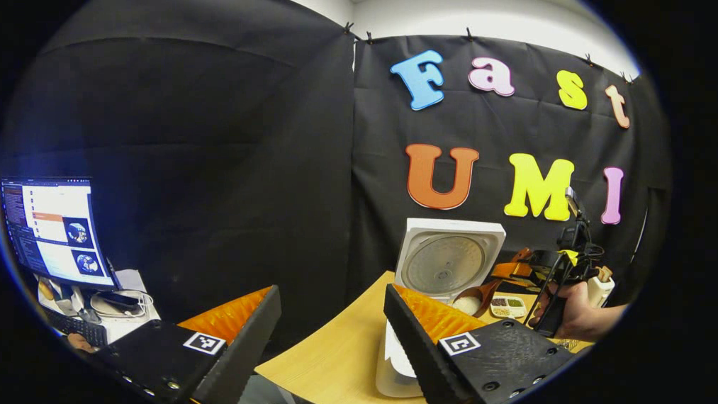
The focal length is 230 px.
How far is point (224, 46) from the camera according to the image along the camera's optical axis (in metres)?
0.444

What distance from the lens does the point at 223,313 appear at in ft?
0.305

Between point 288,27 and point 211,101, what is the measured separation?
0.502 m

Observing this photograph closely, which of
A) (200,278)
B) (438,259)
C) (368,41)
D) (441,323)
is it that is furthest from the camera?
(368,41)

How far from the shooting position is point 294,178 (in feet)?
2.517

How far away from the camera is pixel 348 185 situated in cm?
99.0

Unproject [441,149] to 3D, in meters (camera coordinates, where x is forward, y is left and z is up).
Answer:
(0.888, -0.354, 0.244)

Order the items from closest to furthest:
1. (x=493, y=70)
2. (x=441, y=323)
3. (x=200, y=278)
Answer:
(x=441, y=323) < (x=200, y=278) < (x=493, y=70)

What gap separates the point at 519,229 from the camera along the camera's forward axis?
746mm

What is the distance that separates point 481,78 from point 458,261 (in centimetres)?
88.8

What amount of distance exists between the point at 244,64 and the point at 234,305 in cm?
76.1

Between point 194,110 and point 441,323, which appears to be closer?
point 441,323

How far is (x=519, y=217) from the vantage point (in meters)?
0.747

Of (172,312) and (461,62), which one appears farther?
(461,62)

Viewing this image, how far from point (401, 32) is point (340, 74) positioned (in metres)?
0.503

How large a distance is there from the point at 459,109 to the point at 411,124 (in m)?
0.235

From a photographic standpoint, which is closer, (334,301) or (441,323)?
(441,323)

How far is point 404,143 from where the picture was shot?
962 millimetres

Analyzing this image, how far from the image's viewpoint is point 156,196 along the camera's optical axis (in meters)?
0.412

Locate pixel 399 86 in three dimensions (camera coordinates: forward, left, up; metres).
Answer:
(0.943, -0.206, 0.626)

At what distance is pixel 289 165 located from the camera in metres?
0.743

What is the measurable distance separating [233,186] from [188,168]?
0.155m

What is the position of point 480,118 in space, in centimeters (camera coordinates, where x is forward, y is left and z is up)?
(79.1, -51.7, 38.4)
